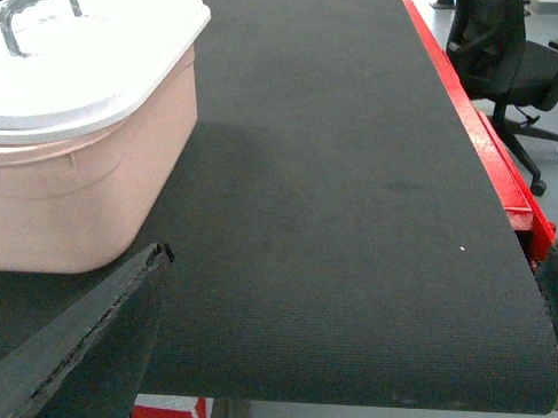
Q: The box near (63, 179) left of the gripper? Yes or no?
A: yes
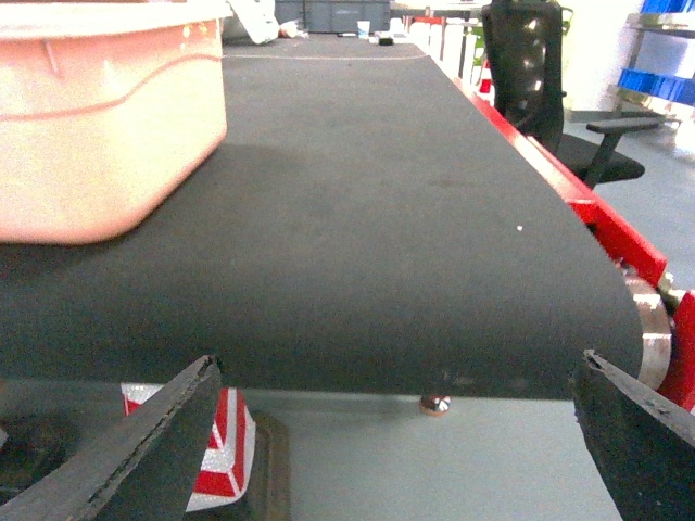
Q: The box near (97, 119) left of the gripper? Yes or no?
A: yes
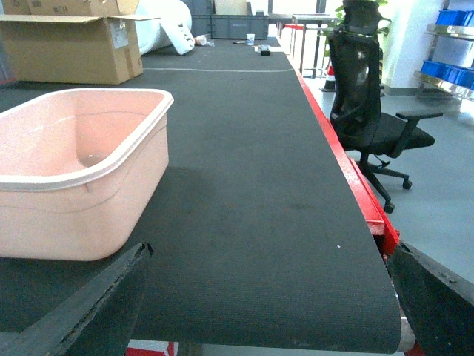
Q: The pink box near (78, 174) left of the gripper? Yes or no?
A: yes
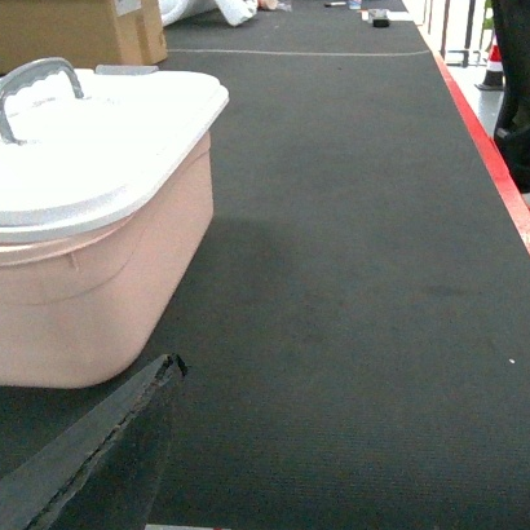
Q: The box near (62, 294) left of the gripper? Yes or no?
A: yes
